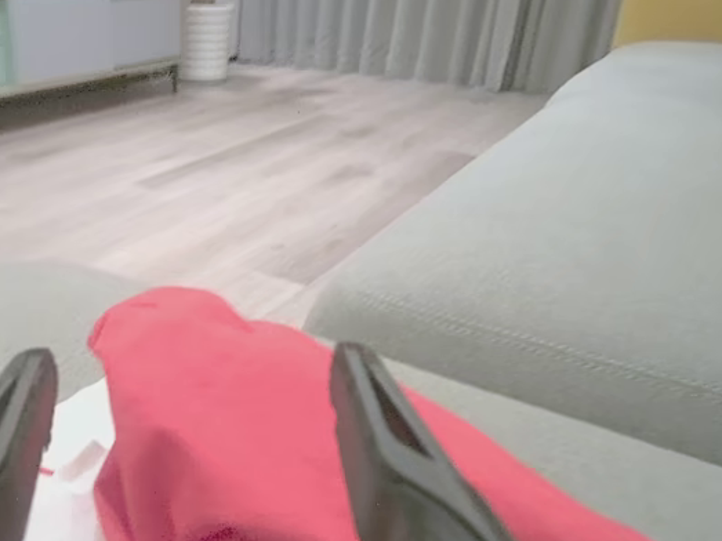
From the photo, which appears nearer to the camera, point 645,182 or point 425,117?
point 645,182

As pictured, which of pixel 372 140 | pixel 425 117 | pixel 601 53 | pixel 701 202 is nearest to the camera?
pixel 701 202

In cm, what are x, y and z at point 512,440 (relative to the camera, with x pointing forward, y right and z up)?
(36.4, 7.3, -8.6)

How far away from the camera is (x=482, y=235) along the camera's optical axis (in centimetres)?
67.4

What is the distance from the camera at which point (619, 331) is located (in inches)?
21.83

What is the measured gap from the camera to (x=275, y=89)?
3379 millimetres

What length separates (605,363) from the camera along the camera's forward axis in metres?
0.54

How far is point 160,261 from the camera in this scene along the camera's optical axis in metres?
1.41

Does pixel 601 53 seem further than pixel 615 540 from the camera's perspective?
Yes

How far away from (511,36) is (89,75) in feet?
6.61

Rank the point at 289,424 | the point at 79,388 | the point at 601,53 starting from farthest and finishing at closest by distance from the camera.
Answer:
1. the point at 601,53
2. the point at 79,388
3. the point at 289,424

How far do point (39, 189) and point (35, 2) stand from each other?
910 millimetres

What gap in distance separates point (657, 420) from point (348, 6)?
3.68 m

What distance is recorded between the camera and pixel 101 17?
2576 millimetres

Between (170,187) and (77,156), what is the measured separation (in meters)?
0.46

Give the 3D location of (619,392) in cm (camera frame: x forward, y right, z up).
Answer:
(53.1, 17.5, -8.7)

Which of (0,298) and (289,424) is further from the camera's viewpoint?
(0,298)

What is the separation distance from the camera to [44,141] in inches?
87.66

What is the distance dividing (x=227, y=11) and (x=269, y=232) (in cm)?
218.7

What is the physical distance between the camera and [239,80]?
356.4 cm

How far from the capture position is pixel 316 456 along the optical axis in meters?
0.21

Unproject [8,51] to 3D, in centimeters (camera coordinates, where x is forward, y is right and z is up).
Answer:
(220.8, -121.1, 77.9)

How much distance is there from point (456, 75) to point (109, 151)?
2.11 meters
